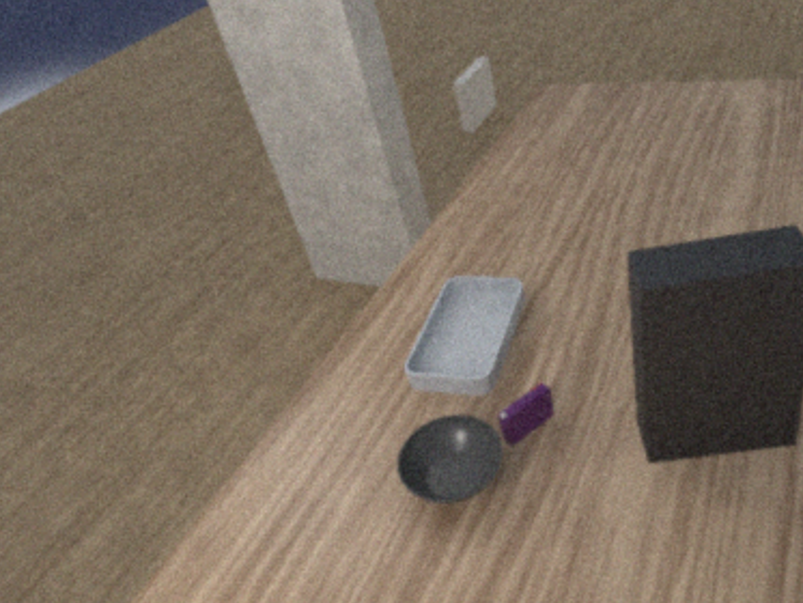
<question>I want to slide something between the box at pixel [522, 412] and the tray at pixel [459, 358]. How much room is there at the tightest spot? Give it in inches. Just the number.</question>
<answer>2.5</answer>
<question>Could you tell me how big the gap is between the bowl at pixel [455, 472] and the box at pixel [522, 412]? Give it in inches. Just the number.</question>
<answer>0.4</answer>
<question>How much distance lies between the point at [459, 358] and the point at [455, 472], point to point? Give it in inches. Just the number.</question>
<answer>6.4</answer>
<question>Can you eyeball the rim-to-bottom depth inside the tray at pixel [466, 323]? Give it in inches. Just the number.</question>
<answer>0.9</answer>
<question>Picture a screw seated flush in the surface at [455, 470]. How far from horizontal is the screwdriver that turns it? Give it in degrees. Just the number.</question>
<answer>90</answer>
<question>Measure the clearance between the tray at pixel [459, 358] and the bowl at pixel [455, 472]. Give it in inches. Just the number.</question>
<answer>2.2</answer>
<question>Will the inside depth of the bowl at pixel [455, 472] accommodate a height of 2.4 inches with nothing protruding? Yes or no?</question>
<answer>No</answer>
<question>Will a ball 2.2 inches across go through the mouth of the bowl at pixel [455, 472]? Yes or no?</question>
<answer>Yes</answer>
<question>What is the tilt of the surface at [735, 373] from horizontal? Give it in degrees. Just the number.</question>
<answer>90</answer>
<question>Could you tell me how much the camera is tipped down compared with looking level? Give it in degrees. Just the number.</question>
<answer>36</answer>
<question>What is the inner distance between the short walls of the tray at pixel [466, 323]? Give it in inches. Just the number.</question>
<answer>6.8</answer>
